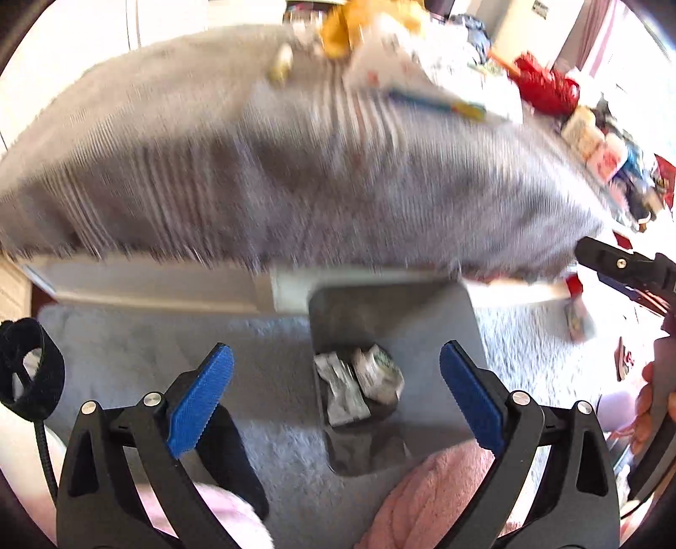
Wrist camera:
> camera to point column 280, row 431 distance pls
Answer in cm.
around 38.2 centimetres
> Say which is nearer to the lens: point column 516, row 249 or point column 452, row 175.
point column 452, row 175
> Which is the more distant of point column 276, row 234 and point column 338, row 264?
point column 338, row 264
